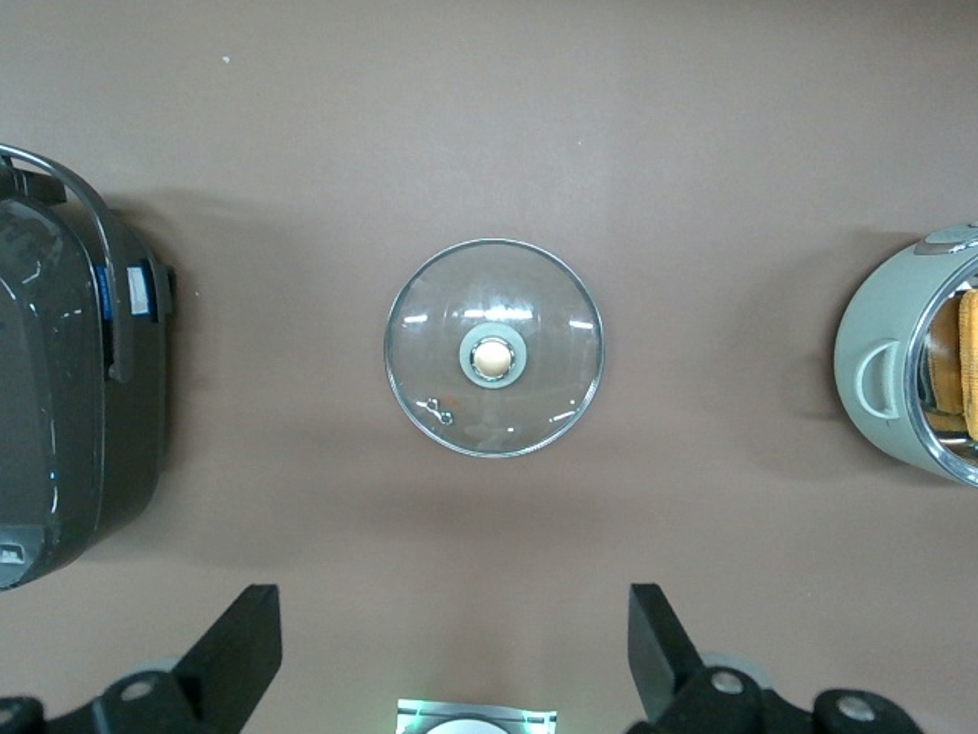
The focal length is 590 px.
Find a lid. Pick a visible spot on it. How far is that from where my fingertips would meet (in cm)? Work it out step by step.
Where the fingertips would meet: pixel (456, 597), depth ≈ 16.4 cm
Lid: pixel (494, 344), depth ≈ 61.2 cm
Forward = object depth - fingertip depth = 61.2 - 16.4 = 44.8 cm
Right of the fingertips ≈ 1.1 cm
Down from the fingertips ≈ -9.2 cm
Distance = √(forward² + right² + down²) = √(44.8² + 1.1² + (-9.2)²) = 45.7 cm
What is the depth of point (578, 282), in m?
0.64
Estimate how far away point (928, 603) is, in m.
0.69
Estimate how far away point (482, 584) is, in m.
0.69
